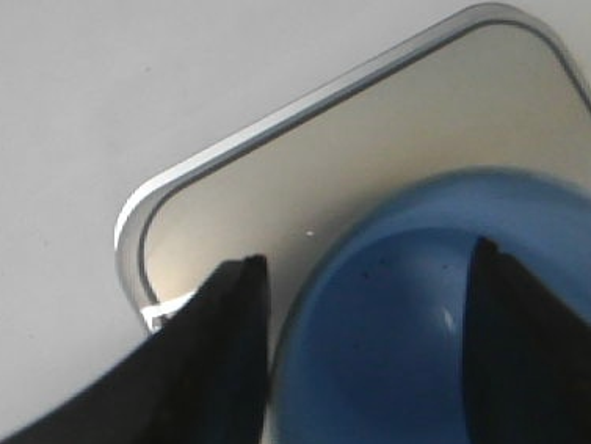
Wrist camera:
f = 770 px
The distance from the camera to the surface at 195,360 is 90 mm.
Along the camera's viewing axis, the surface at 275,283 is 210 mm out.
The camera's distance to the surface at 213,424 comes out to 93 mm.
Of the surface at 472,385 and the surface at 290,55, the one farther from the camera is the surface at 290,55.
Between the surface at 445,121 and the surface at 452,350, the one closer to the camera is the surface at 452,350.
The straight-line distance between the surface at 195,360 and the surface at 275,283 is 120 mm.
